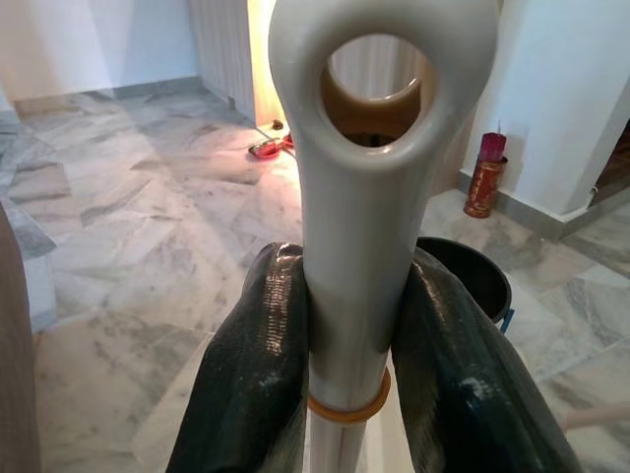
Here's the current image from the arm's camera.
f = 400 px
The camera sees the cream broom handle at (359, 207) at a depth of 62 millimeters.
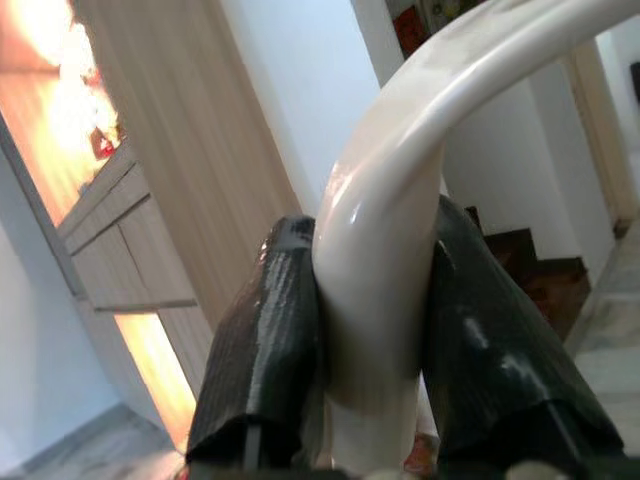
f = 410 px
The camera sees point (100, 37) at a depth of 949 millimeters.
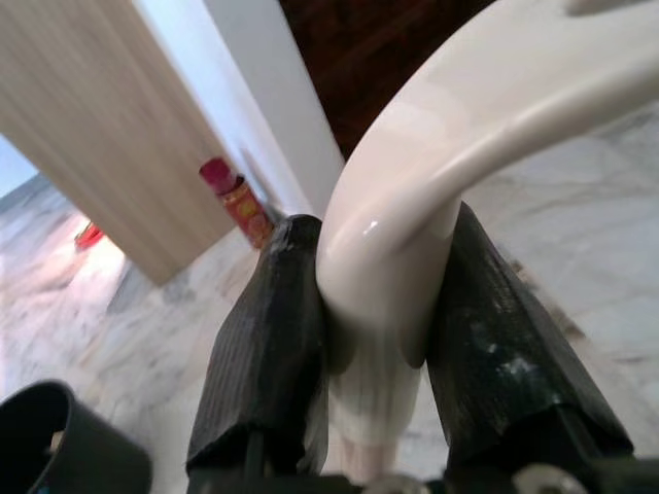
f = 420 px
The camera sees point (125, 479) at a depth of 830 millimeters.
